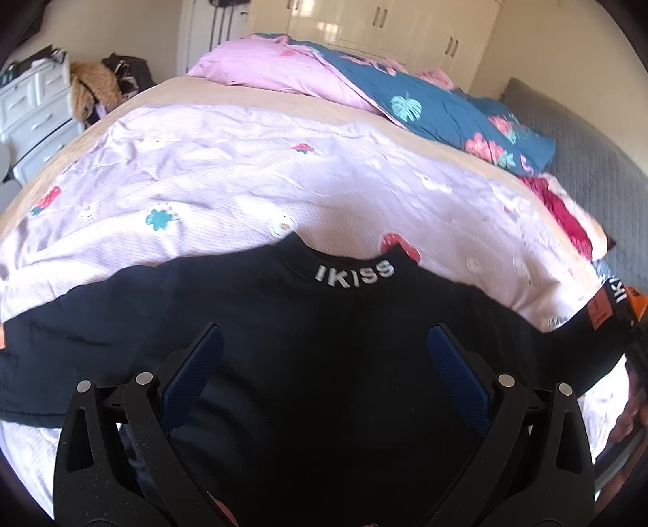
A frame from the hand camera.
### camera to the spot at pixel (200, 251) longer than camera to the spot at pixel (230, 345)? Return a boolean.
true

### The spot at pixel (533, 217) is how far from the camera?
about 53.8 cm

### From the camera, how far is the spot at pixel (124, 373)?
about 13.7 cm

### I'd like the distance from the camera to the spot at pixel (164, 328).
about 17.6 cm

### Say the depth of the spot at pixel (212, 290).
about 21.3 cm

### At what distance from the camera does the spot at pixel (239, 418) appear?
about 15.1 cm

